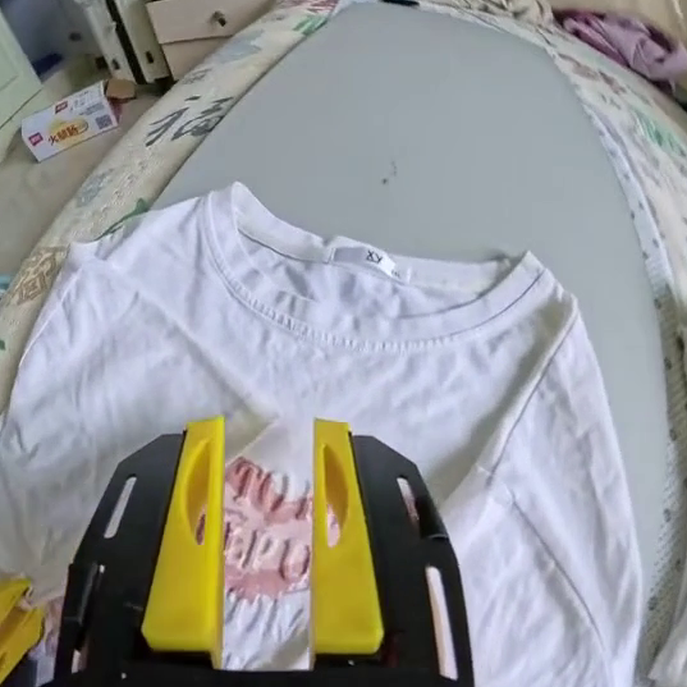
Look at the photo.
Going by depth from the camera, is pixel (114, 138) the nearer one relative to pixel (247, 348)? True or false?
false
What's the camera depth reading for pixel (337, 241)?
~280 mm
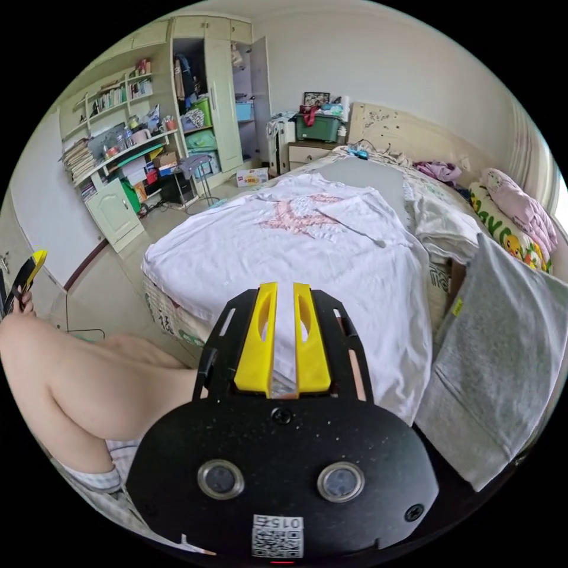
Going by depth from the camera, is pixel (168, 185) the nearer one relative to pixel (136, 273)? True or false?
false
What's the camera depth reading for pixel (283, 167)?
~1997 mm
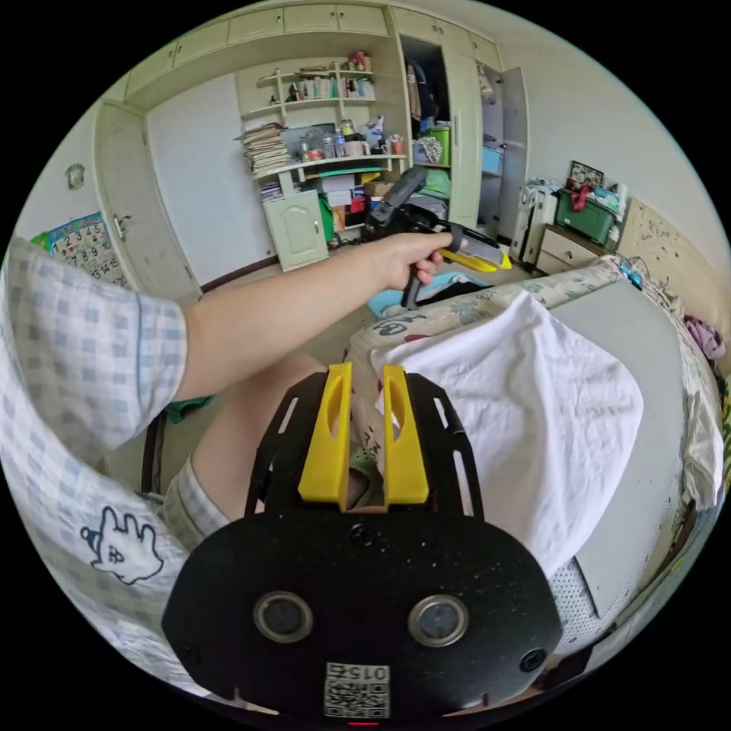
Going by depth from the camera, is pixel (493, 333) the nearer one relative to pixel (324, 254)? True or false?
true
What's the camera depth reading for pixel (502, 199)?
~1819 mm
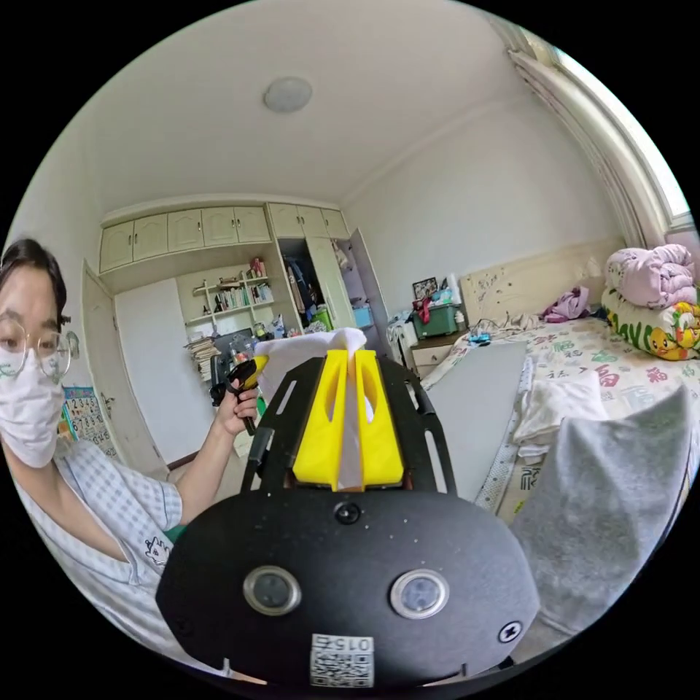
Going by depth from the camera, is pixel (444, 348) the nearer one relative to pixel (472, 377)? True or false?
false
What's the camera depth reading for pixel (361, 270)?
~3330 mm
